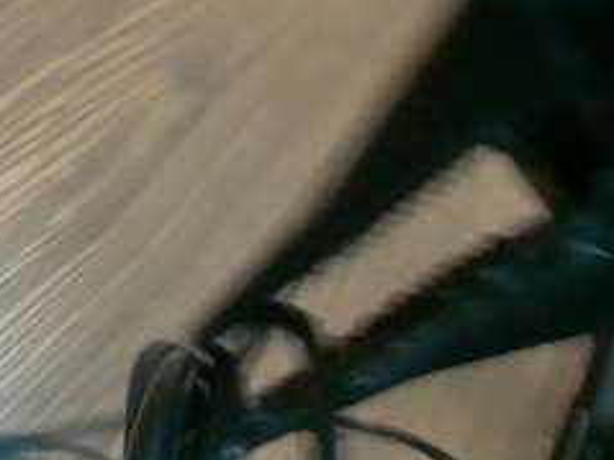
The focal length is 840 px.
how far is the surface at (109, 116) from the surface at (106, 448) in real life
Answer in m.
0.186m
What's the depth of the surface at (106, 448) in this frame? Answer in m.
0.373m
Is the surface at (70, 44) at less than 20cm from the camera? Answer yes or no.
no
